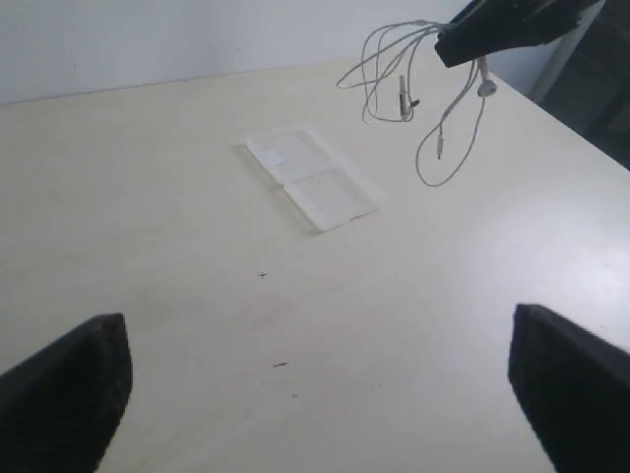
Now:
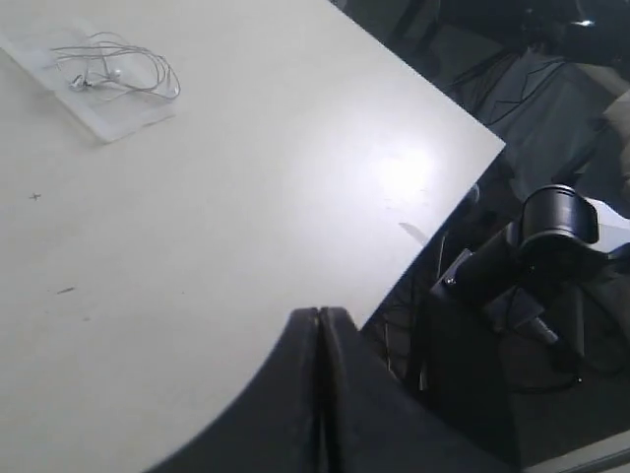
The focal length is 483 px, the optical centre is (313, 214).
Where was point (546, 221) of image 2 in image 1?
out of view
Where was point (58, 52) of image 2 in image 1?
[288, 152]
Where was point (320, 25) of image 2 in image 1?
[522, 124]
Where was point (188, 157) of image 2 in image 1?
[388, 250]
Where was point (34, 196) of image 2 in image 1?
[262, 274]
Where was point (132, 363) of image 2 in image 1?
[329, 449]
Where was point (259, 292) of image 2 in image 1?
[453, 400]
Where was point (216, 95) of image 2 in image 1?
[416, 192]
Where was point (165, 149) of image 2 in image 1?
[369, 241]
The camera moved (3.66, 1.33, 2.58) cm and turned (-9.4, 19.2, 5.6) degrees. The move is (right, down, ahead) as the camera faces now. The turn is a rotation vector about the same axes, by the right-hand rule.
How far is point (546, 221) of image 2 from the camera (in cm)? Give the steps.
In image 1: out of view, so can't triangulate
Depth ≈ 49.1 cm
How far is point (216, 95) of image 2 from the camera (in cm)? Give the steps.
In image 1: (416, 192)
Lens distortion: small
Without the rotation = (416, 192) rotated by (9.4, -19.2, -5.6) degrees = (246, 109)
Disparity in x = 246 - 216 = 30 px
Pixels from centre = 246 - 313 = -67 px
Depth = (focal length · move right - pixels from centre · move ahead) / disparity = (483 · 3.66 - (-67) · 2.58) / 30 = (1767.78 - (-172.86)) / 30 = 1940.64 / 30 = 64.7 cm
